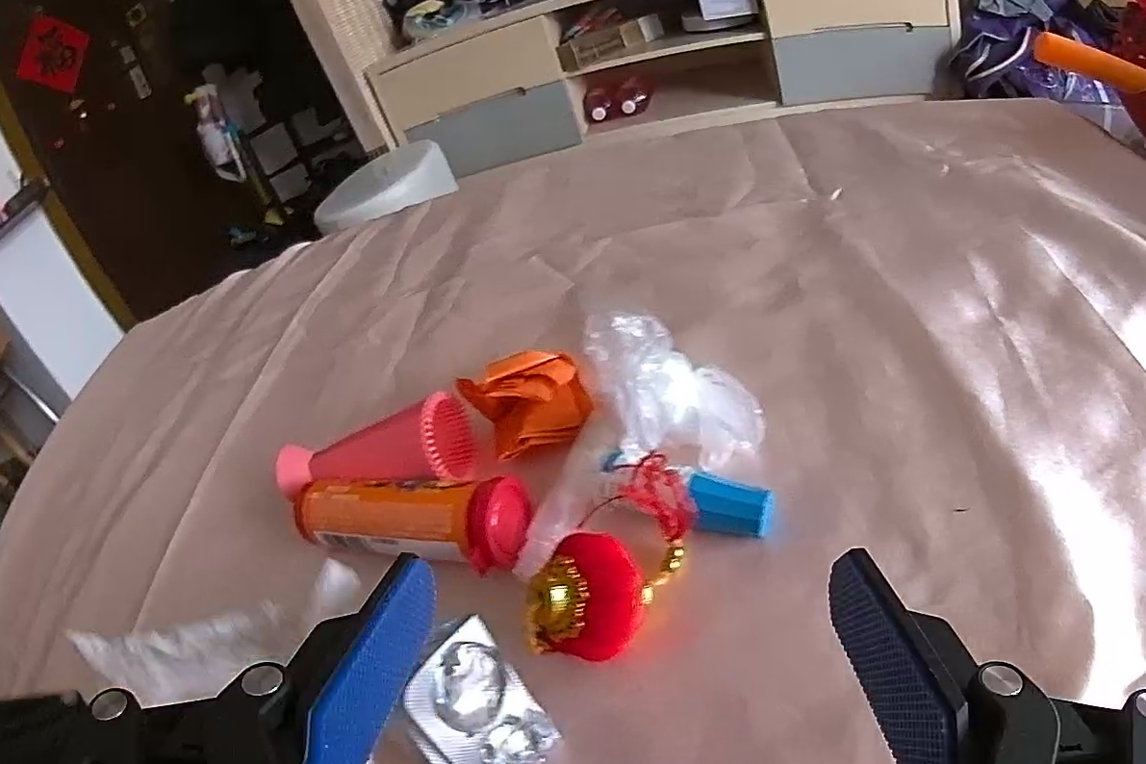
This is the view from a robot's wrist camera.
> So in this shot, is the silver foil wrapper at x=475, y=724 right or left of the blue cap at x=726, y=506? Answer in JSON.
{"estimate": "left"}
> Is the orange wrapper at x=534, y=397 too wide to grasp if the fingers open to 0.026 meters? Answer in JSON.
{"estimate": true}
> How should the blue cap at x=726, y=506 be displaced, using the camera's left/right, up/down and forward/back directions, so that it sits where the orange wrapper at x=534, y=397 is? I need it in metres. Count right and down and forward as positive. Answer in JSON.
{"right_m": -0.064, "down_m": -0.033, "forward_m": 0.045}
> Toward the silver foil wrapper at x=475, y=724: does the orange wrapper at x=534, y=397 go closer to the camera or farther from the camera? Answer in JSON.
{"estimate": "closer"}
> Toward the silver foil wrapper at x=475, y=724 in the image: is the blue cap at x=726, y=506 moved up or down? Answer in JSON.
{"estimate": "down"}
